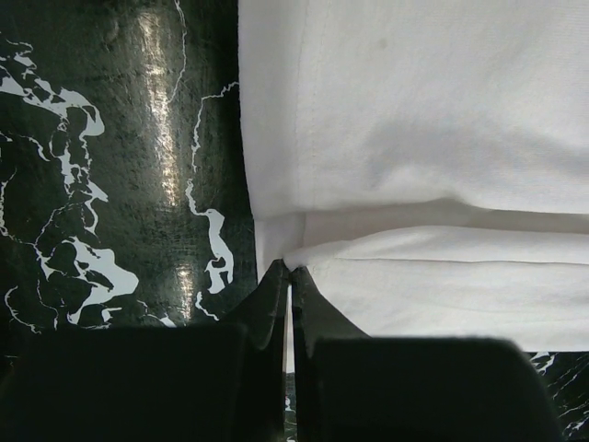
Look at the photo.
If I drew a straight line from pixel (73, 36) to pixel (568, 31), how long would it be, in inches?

6.5

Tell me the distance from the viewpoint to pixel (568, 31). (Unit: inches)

4.9

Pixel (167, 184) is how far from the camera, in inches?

5.6

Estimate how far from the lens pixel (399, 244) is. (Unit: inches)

6.5

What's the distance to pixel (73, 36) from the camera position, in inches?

4.3

